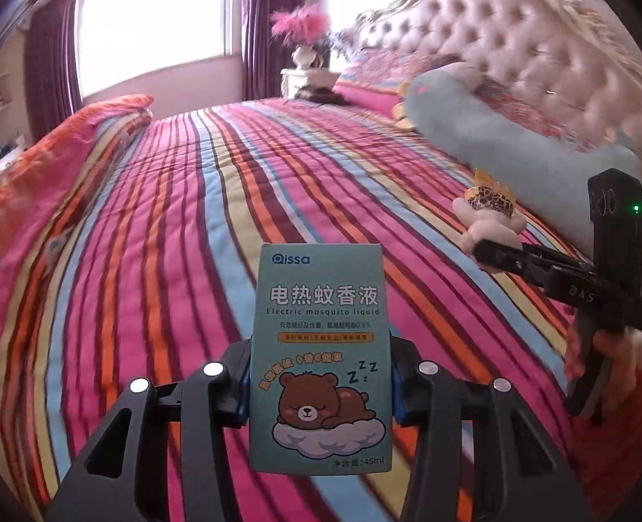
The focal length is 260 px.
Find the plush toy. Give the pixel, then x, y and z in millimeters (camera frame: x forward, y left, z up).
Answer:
[488, 222], at (172, -134, 31)

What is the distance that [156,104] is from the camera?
1640mm

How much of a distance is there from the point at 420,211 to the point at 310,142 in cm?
34.8

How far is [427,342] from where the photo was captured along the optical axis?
0.220 m

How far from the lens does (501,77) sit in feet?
1.852

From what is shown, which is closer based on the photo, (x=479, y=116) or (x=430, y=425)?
(x=430, y=425)

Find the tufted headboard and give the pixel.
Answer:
[509,51]

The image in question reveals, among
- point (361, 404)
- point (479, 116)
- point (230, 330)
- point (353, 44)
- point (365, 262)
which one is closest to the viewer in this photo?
point (361, 404)

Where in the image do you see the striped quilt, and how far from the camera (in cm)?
[195, 239], 30.8 cm

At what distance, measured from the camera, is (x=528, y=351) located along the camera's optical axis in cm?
20.3

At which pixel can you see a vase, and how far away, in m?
(304, 56), 1.419 m

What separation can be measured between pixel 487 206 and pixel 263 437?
22.6 centimetres

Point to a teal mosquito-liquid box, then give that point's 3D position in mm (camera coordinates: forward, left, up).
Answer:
(321, 356), at (88, 0, -35)

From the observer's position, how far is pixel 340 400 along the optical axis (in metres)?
0.082

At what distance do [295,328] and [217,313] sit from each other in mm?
171

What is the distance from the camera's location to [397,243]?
317 mm

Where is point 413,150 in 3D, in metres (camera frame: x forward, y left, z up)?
(0.600, -0.246, 0.292)

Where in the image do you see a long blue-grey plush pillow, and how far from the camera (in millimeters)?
(509,126), 485 millimeters

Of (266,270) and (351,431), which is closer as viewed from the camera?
(351,431)

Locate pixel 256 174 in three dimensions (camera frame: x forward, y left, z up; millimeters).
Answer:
(441, 119, 158)

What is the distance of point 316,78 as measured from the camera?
4.178ft

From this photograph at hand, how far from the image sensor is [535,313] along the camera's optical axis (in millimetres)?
238

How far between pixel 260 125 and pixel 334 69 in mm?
1436
